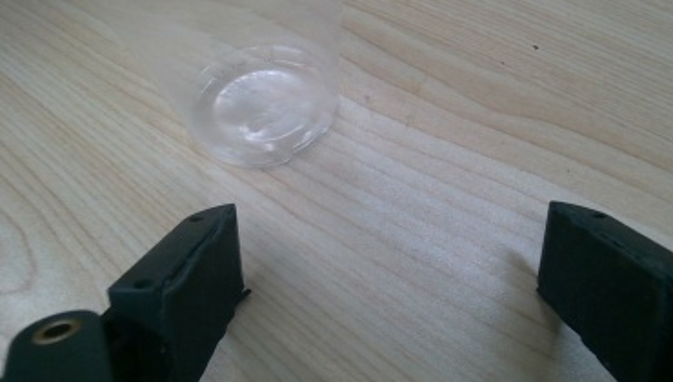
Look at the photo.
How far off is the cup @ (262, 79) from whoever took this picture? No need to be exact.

About 5 inches.

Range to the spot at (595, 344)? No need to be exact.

About 3 inches.

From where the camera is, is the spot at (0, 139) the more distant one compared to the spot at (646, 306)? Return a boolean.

True

